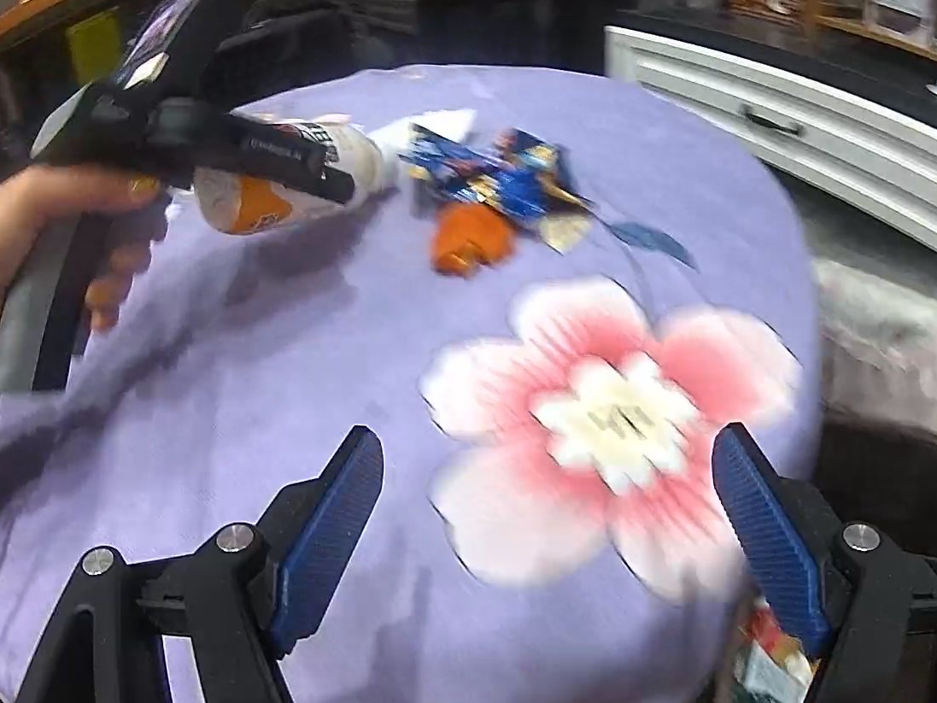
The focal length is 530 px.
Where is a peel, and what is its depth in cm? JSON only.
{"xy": [470, 242], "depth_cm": 28.3}
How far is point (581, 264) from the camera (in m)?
0.285
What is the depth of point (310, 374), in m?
0.223
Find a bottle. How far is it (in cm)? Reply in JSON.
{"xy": [265, 195], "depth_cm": 23.2}
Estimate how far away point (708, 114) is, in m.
0.794
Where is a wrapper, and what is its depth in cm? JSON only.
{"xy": [500, 178], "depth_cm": 29.1}
